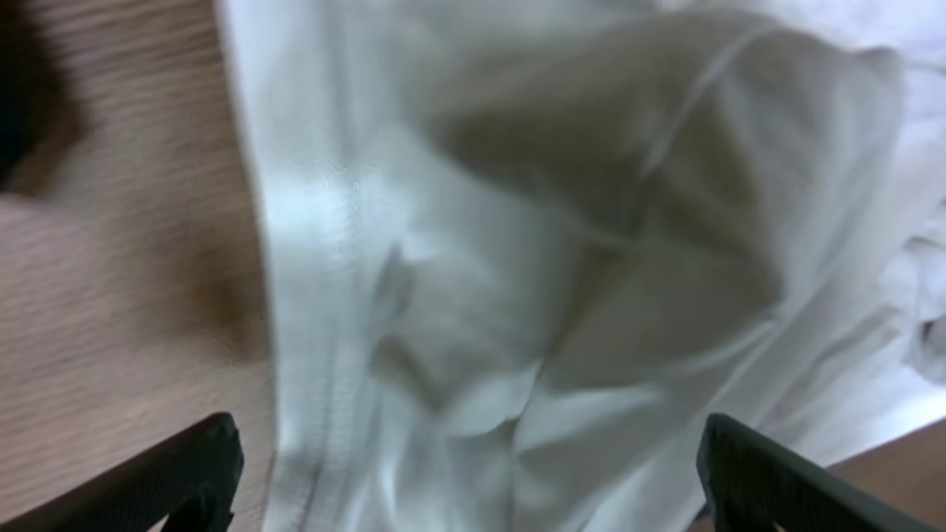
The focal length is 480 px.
[request] Robot, how far forward along the gripper's pointing direction is the white garment at (x=451, y=349) from your fingertips in millimeters? Just the number.
[reply] 33
